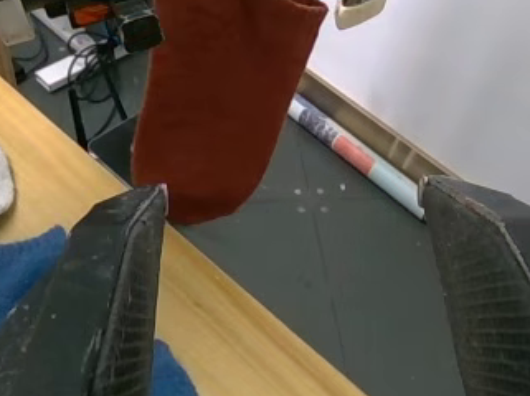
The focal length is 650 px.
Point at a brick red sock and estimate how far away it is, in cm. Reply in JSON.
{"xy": [241, 30], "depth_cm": 32.4}
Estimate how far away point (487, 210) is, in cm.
8.3
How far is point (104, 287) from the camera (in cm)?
7.1
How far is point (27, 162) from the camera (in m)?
0.421
